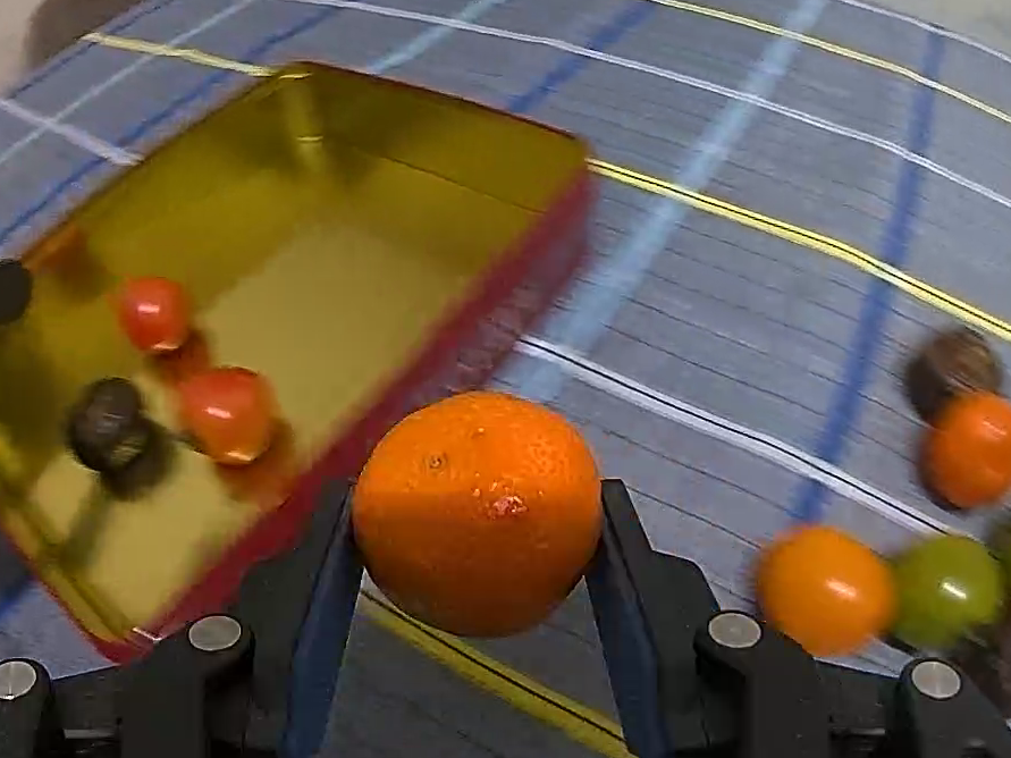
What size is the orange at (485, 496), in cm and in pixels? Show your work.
Real size ≈ 3.7 cm
Opposite edges: (424, 619), (532, 403)
Apparent size = √((532 - 424)² + (619 - 403)²) = 241 px
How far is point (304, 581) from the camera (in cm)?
8.7
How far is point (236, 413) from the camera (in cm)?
21.3
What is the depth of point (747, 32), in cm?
41.7
